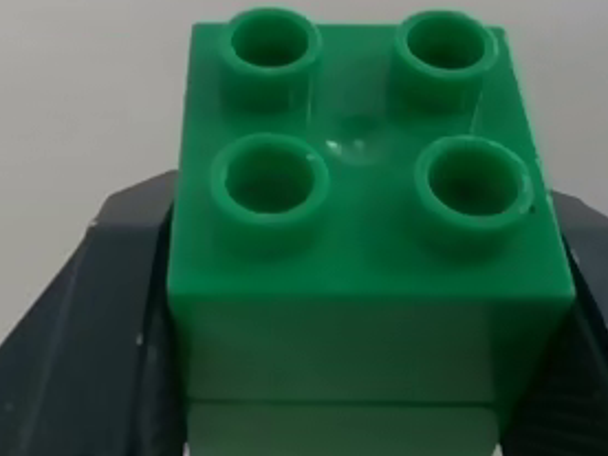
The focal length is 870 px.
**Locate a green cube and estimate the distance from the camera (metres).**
(360, 212), 0.07 metres

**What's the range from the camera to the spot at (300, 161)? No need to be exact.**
0.07 metres

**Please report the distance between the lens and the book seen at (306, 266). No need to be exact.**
Not in the image

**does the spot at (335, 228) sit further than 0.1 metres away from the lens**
No

